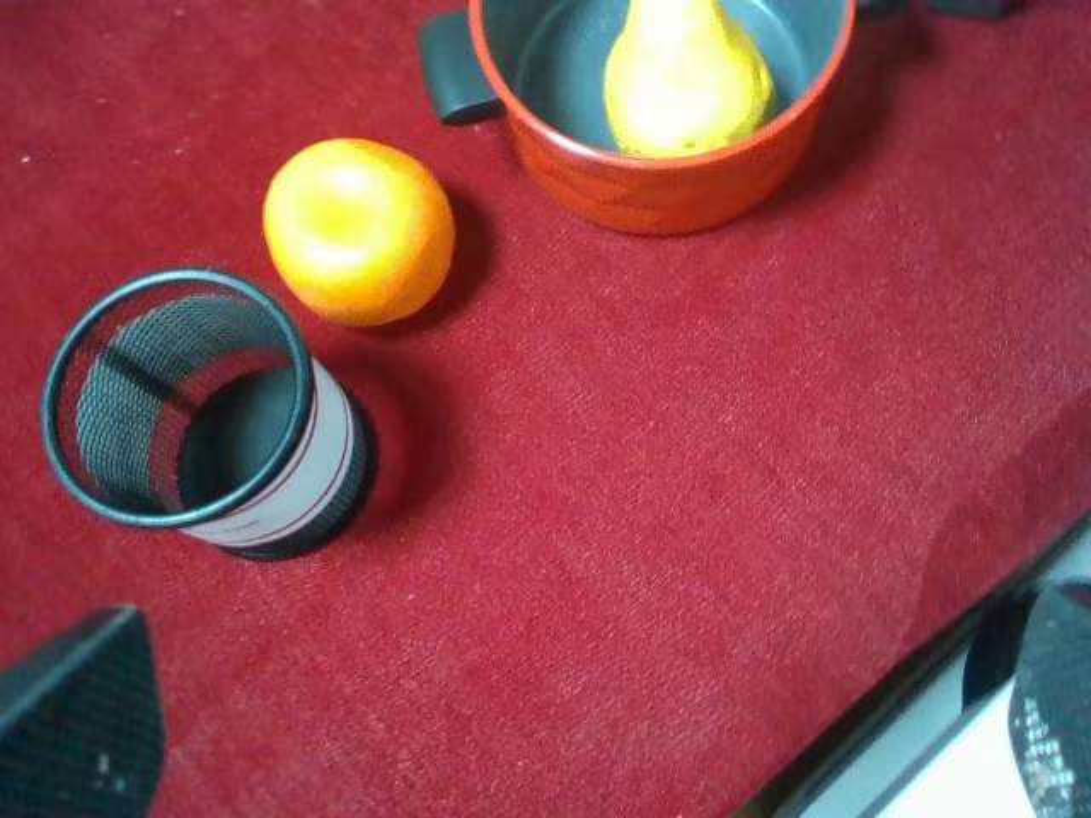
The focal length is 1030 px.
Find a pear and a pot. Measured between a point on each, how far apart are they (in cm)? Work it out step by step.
Pear: at (682, 75), depth ~ 39.0 cm
Pot: at (657, 178), depth ~ 38.6 cm
Gap across the image ~ 4.0 cm
Depth gap = 39.0 - 38.6 = 0.4 cm
Total distance = sqrt(gap across the image**2 + depth gap**2) = sqrt(4.0**2 + 0.4**2) = 4.0 cm
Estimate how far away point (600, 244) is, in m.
0.45
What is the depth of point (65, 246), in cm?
47.0
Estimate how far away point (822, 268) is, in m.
0.44
